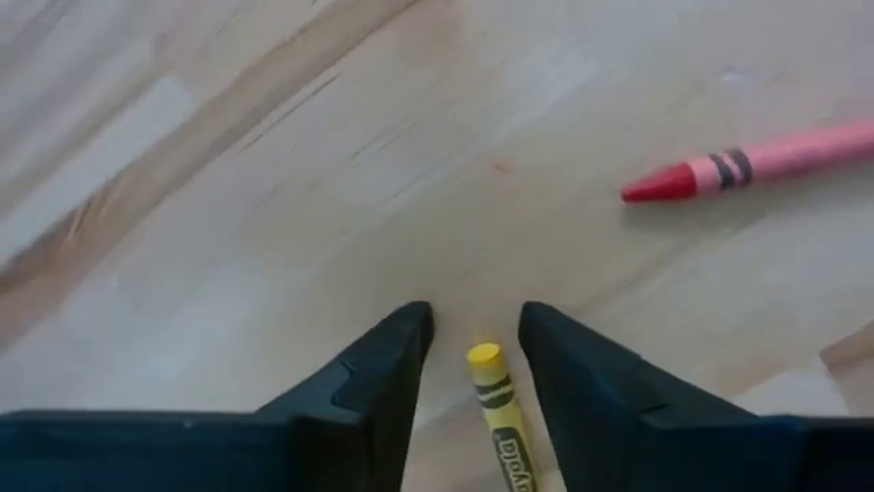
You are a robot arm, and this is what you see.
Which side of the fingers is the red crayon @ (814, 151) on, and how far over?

6.2 centimeters to the right.

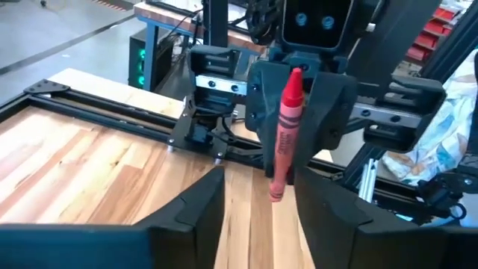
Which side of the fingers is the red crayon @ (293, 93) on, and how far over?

1.1 centimeters to the right.

